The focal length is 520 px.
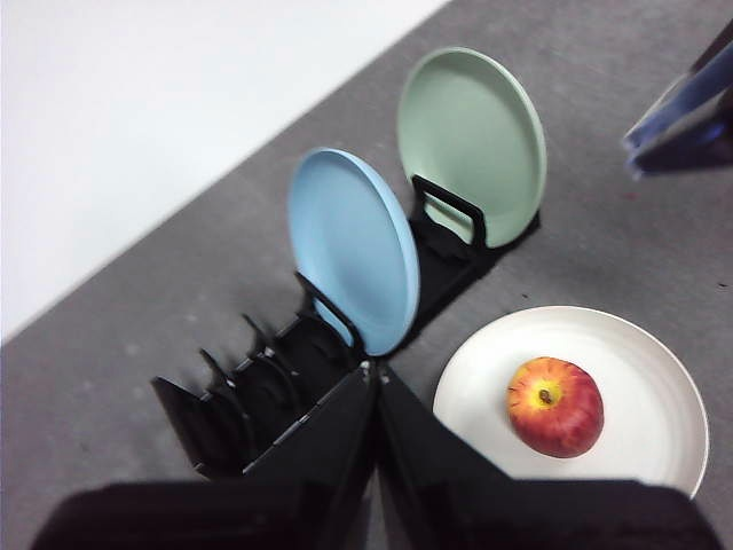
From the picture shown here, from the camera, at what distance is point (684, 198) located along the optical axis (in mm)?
532

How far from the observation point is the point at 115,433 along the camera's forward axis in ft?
1.936

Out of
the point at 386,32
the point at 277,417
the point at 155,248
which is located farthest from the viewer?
the point at 386,32

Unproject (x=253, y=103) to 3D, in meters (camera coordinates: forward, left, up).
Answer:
(0.803, 0.187, 0.265)

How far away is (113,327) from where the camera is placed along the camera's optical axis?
0.704 meters

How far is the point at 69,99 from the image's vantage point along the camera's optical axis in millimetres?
655

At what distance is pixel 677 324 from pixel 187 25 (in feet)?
2.220

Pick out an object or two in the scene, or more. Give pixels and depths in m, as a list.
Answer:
- plate (641, 344): 0.429 m
- rack (262, 401): 0.522 m

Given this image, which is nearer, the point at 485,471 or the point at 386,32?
the point at 485,471

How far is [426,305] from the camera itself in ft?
1.741

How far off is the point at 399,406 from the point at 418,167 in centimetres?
50.1

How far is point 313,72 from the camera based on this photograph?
2.741ft

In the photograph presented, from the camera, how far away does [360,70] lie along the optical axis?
0.893 metres

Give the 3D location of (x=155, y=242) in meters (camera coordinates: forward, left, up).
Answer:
(0.797, 0.336, 0.051)

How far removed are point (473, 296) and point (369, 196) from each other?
161 mm

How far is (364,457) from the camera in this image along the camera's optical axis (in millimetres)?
106

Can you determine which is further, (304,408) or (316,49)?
(316,49)

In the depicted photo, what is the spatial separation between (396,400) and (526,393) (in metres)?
0.313
